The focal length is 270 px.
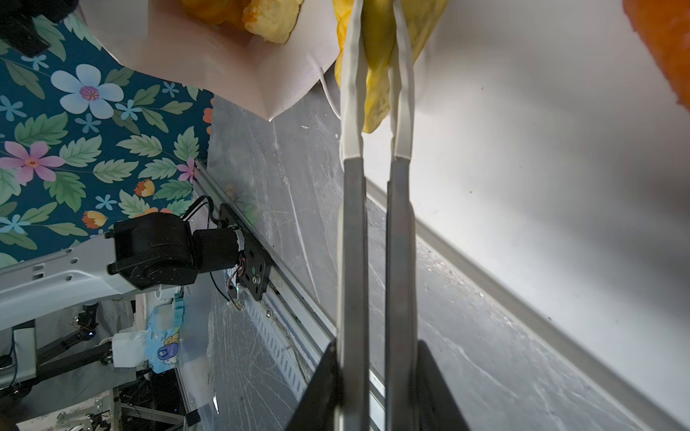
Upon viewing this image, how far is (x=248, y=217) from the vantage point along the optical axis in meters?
0.469

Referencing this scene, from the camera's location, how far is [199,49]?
0.281 metres

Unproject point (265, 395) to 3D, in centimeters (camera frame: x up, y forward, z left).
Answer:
(-24.8, 42.4, 11.4)

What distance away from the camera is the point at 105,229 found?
652mm

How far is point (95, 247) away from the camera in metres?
0.355

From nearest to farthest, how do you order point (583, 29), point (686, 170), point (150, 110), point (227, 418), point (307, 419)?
point (307, 419), point (686, 170), point (583, 29), point (227, 418), point (150, 110)

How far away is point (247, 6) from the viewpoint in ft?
1.022

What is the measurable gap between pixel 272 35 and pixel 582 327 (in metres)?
0.364

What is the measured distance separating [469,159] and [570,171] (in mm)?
58

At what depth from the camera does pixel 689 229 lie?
0.101 m

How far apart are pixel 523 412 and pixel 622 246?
0.112 m

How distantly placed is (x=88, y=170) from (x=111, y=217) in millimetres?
103

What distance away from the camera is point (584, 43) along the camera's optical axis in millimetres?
123

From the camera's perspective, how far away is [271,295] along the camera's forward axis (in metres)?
0.408

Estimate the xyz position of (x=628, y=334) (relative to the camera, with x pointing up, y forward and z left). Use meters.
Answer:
(-0.055, 0.119, -0.140)

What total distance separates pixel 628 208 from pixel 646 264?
2.6 centimetres

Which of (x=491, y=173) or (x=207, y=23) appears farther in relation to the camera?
(x=207, y=23)

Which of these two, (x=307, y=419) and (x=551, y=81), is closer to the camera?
(x=307, y=419)

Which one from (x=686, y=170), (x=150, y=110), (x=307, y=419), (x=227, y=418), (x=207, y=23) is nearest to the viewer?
(x=307, y=419)

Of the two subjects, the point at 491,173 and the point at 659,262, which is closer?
the point at 659,262

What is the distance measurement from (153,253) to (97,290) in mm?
68

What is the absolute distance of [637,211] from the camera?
11.3 centimetres

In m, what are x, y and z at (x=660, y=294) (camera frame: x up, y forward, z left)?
(-0.035, 0.110, -0.147)
